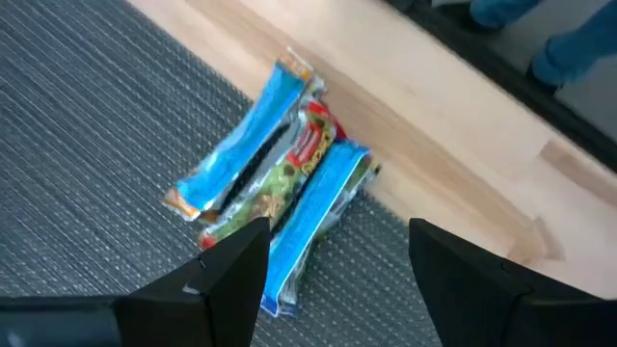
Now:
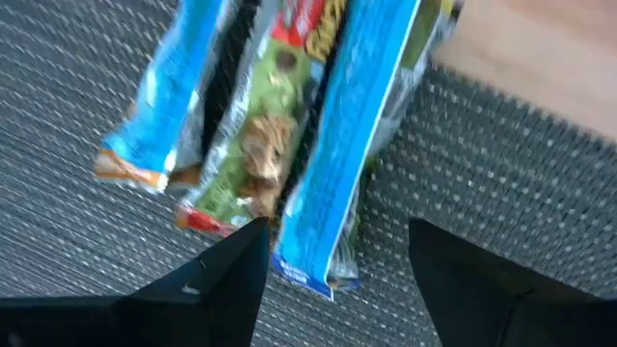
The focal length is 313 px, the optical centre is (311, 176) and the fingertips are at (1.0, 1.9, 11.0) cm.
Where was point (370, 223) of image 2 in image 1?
[311, 274]
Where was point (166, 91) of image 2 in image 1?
[222, 167]
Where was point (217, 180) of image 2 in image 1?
[229, 222]
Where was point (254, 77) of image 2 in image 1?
[270, 174]
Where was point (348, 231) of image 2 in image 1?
[296, 274]
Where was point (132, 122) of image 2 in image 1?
[195, 178]
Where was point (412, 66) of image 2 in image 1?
[349, 190]
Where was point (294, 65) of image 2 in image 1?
[293, 174]
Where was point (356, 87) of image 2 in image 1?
[320, 193]
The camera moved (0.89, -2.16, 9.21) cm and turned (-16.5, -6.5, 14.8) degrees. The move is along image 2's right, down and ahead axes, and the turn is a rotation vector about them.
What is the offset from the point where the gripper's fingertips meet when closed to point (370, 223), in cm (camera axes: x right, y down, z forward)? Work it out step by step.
In image 1: (311, 274)
Lens distortion: small
Corrected for the turn = (311, 274) rotated by (16.5, 6.5, -14.8) degrees = (359, 175)
Disparity in y = 175 - 223 = -48 px
Pixels from centre = 175 - 176 = -1 px
Depth = (focal length * move down - pixels from centre * move ahead) / disparity = (313 * (-2.16) - (-1) * 9.21) / (-48) = (-676.08 - (-9.21)) / (-48) = -666.87 / (-48) = 13.9 cm
Right of the camera = (x - centre x) * depth / focal length = (370 - 311) * 13.9 / 313 = 2.6 cm
Down from the camera = (y - centre y) * depth / focal length = (223 - 176) * 13.9 / 313 = 2.1 cm
Offset = (right, down, depth) - fingertips = (2.6, 2.1, 13.9) - (1.0, 1.9, 11.0) = (1.6, 0.2, 2.9) cm
If I closed now, would that point be between the fingertips? no
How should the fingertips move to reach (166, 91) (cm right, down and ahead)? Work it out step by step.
In image 1: (222, 167)
Lens distortion: small
Corrected for the turn = (222, 167) rotated by (16.5, 6.5, -14.8) degrees = (245, 95)
Disparity in x = 245 - 166 = 79 px
Pixels from centre = 245 - 311 = -66 px
Depth = (focal length * move right - pixels from centre * move ahead) / disparity = (313 * 0.89 - (-66) * 9.21) / 79 = (278.57 - (-607.86)) / 79 = 886.43 / 79 = 11.2 cm
Right of the camera = (x - centre x) * depth / focal length = (166 - 311) * 11.2 / 313 = -5.2 cm
Down from the camera = (y - centre y) * depth / focal length = (91 - 176) * 11.2 / 313 = -3.0 cm
Offset = (right, down, depth) - fingertips = (-5.2, -3.0, 11.2) - (1.0, 1.9, 11.0) = (-6.2, -4.9, 0.2) cm
If I closed now, would that point be between the fingertips? no
